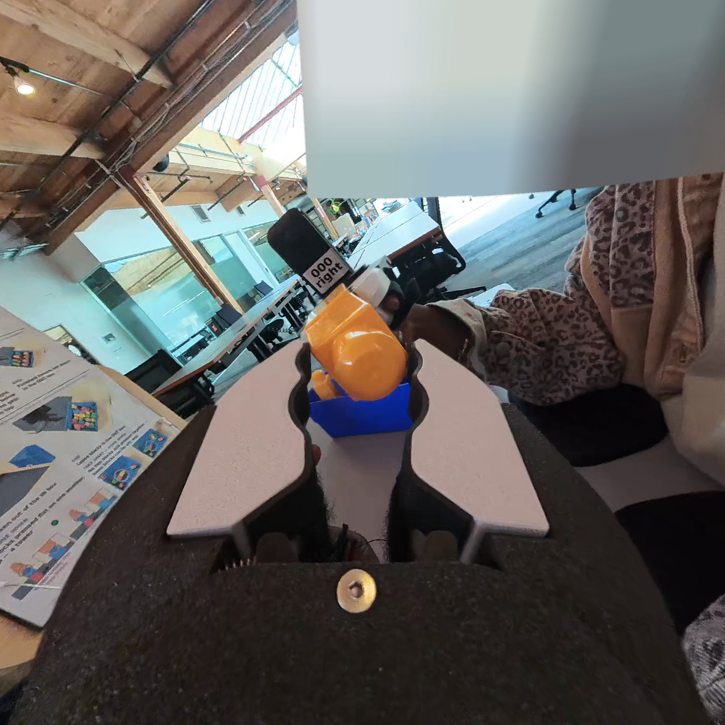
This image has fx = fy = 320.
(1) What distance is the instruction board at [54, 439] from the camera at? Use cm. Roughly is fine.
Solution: 42 centimeters.
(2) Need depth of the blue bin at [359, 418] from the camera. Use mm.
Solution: Its depth is about 579 millimeters.
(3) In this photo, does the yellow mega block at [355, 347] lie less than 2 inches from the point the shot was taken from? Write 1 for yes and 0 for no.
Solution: 0
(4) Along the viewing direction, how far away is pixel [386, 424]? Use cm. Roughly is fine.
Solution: Maybe 56 centimeters.
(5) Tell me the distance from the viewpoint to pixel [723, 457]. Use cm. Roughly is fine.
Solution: 23 centimeters or so.
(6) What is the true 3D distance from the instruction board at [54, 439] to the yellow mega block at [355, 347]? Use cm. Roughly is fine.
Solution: Approximately 51 centimeters.
